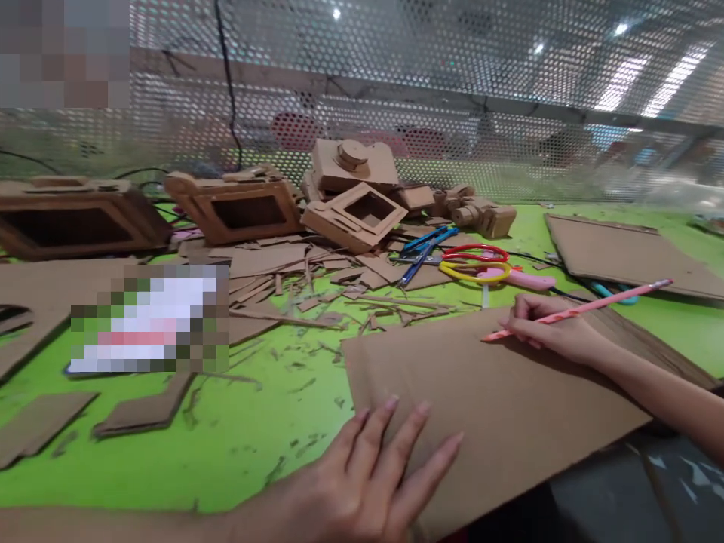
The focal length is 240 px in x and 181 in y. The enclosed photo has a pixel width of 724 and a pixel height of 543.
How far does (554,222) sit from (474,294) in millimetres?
436

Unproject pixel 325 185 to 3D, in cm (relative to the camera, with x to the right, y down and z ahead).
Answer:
(-5.7, -20.1, 45.9)

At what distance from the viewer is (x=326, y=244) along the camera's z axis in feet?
1.383

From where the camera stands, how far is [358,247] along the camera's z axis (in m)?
0.383

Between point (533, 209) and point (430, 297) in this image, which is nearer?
point (430, 297)

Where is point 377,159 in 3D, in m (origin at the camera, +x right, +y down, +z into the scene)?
(0.032, -0.277, 0.460)

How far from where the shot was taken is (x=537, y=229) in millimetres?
484

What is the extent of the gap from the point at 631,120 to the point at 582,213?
283mm

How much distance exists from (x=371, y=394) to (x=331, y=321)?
117 millimetres

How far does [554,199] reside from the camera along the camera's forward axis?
662mm

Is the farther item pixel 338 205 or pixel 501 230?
pixel 501 230

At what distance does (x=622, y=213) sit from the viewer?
565mm

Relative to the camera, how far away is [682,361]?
0.181 meters

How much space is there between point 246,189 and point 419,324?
1.093ft

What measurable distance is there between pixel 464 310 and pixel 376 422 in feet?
0.597

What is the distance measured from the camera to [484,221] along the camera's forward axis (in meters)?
0.440

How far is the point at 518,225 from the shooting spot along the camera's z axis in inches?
19.95

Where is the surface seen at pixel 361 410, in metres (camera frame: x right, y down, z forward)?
(0.001, 0.144, 0.192)

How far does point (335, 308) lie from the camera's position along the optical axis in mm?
316

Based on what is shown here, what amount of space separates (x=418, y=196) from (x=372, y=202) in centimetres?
10.3

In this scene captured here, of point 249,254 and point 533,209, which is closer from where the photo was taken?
point 249,254

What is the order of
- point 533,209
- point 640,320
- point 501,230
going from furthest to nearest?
point 533,209
point 501,230
point 640,320

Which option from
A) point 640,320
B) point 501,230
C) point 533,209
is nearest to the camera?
point 640,320
